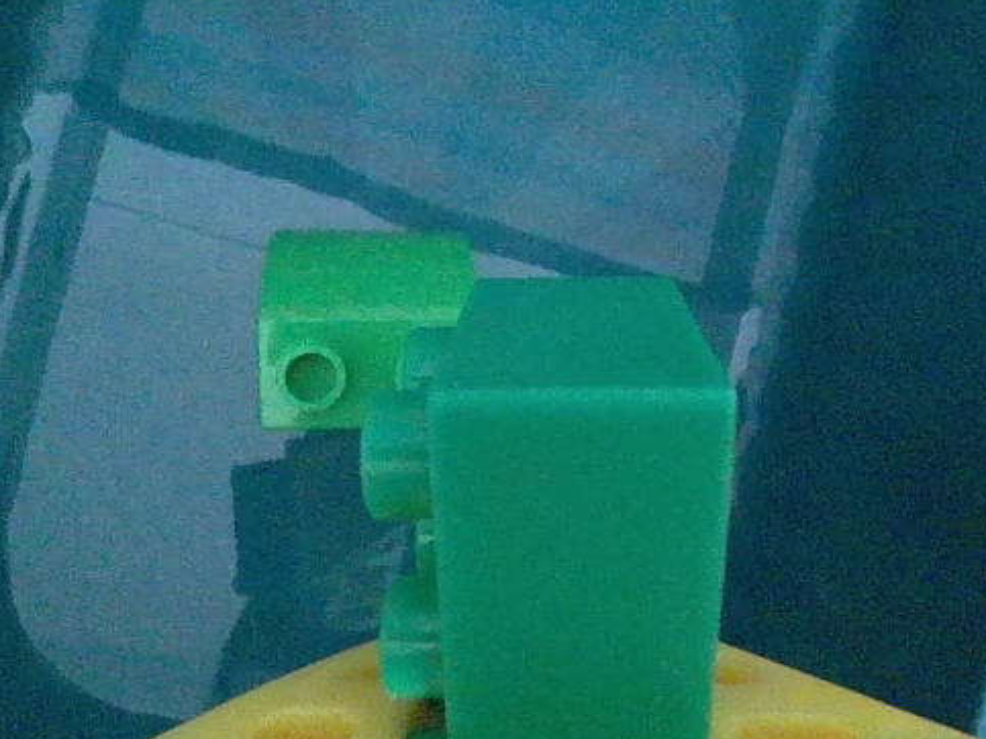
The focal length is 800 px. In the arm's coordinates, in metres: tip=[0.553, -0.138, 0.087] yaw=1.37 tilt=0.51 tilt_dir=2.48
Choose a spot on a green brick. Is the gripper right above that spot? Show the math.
Green brick: pixel (576, 554)
Where the gripper would land: (474, 564)
Gap right in the image ~ -0.009 m (measured in the arm's xy plane; from this camera angle, the point appears right of the landing spot)
Gap up in the image ~ 0.024 m
Image right, in the arm's axes = (cos(yaw), sin(yaw)) = (cos(1.37), sin(1.37)) = (0.199, 0.980)
Image up, in the arm's axes = (-sin(yaw), cos(yaw)) = (-0.980, 0.199)
Move = gap right * image right + gap up * image up = -0.009 * (0.199, 0.980) + 0.024 * (-0.980, 0.199) = (-0.025, -0.004) m
Target = tip + move = (0.553, -0.138) + (-0.025, -0.004) = (0.528, -0.142) m
Length of the move = sqrt((-0.025)**2 + (-0.004)**2) = 0.025 m
Lined up (within 0.02 m)? 0.025 >= 0.02, so no
